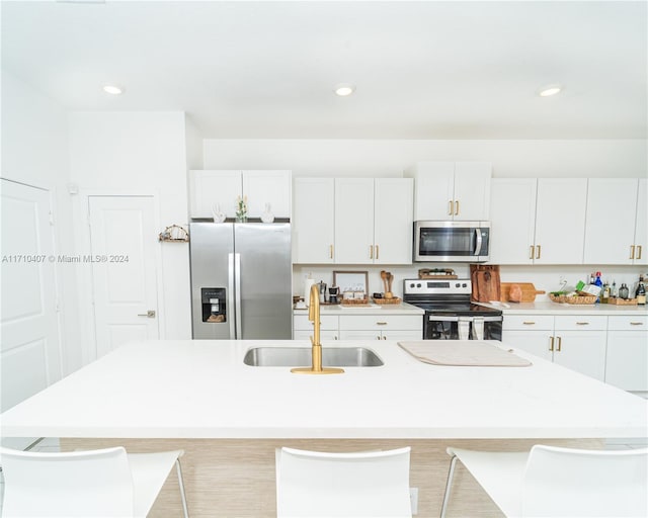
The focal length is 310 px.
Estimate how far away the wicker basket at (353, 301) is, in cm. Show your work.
Edge pixels: (340, 301), (368, 301)
True size ≈ 29.9 cm
Size in the image = 368 − 340 = 28 px
Depth = focal length × true size ÷ size in the image = 310 × 29.9 ÷ 28 = 331.0 cm
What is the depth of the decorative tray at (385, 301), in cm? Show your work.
Edge pixels: (372, 301), (401, 300)
True size ≈ 31.3 cm
Size in the image = √((401 − 372)² + (301 − 300)²) = 29 px
Depth = focal length × true size ÷ size in the image = 310 × 31.3 ÷ 29 = 334.6 cm
